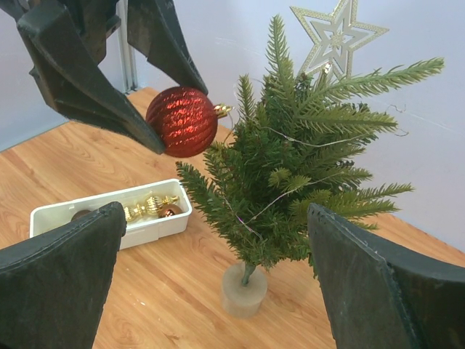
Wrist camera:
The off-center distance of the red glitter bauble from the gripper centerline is 30 mm to the left.
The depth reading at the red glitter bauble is 231 mm.
